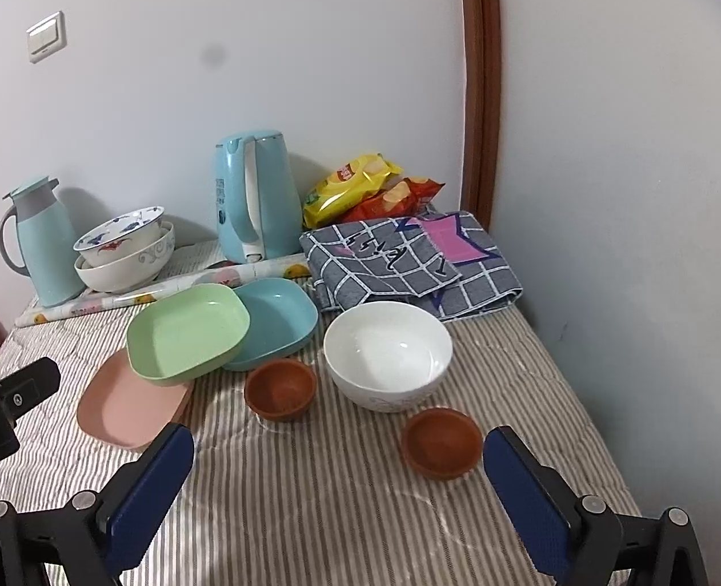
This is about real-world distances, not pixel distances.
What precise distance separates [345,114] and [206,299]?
1.375 ft

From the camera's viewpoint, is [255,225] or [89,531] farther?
[255,225]

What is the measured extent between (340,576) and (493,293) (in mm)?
366

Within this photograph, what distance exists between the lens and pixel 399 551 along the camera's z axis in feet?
0.718

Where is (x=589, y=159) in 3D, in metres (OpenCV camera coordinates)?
(0.324, -0.196, 0.396)

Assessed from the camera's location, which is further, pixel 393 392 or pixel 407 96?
pixel 407 96

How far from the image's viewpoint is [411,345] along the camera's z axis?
36.5 cm

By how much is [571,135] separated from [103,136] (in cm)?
79.5

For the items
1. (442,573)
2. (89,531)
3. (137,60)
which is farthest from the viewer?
(137,60)

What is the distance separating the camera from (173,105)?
50.4 cm

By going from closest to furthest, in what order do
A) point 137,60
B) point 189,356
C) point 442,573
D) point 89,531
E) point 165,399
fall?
1. point 89,531
2. point 442,573
3. point 165,399
4. point 189,356
5. point 137,60

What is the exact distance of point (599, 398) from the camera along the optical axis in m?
0.431

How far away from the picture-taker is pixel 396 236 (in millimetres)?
493

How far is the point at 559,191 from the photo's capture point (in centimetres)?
48.0

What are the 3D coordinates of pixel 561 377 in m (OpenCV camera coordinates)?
(0.242, 0.094, 0.363)

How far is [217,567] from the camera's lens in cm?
19.9

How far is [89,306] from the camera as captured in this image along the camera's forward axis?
0.459 meters

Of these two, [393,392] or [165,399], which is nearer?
[393,392]

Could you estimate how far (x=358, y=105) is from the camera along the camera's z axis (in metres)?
0.589

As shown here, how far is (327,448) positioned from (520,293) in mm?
313

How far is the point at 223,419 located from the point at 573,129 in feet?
1.954

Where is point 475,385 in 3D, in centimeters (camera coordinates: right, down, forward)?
(12.5, 9.7, 35.6)

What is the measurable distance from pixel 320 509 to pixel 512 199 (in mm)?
608
